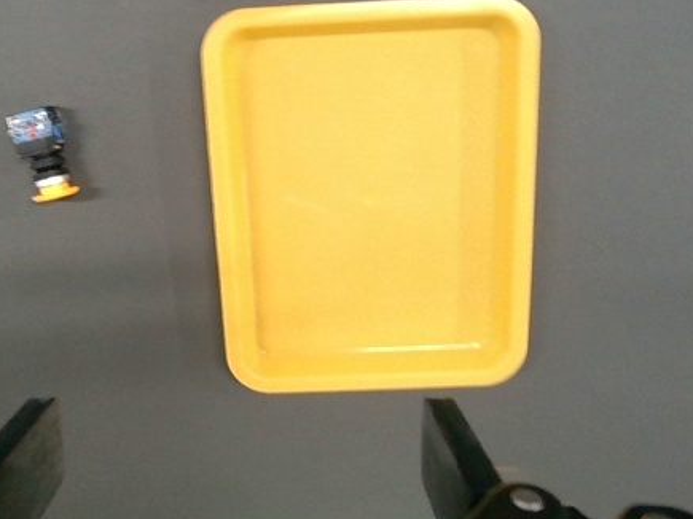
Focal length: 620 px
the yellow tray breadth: 26 cm
